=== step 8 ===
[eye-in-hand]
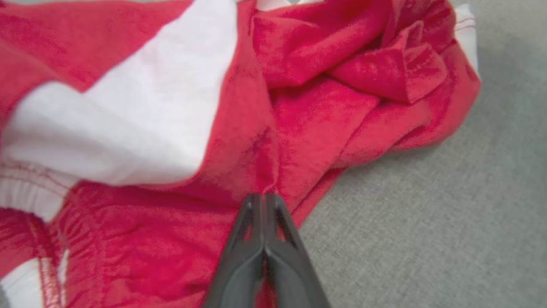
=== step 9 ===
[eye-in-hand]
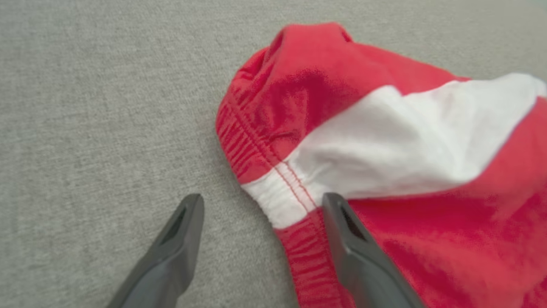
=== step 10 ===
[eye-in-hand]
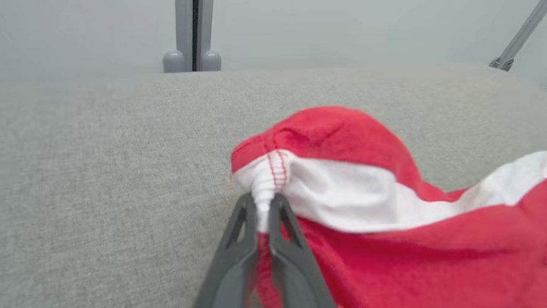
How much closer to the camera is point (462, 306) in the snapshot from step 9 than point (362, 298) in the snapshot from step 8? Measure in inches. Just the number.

1.3

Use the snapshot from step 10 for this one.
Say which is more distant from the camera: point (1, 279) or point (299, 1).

point (299, 1)

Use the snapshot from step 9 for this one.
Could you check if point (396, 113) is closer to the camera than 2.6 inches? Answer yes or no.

no

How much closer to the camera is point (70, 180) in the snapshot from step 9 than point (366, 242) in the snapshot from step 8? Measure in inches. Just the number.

1.2

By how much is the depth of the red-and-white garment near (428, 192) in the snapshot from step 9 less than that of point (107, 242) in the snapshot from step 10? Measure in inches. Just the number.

1.6

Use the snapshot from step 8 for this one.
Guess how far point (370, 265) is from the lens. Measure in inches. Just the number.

5.2

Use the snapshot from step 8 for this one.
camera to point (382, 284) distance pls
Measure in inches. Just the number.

5.1

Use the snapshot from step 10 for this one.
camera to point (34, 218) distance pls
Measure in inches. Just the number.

5.5

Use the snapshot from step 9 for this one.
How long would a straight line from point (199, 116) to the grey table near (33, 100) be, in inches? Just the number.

2.8

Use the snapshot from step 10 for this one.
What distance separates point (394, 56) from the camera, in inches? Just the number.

32.5

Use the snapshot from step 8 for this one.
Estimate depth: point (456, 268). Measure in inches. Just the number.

5.4

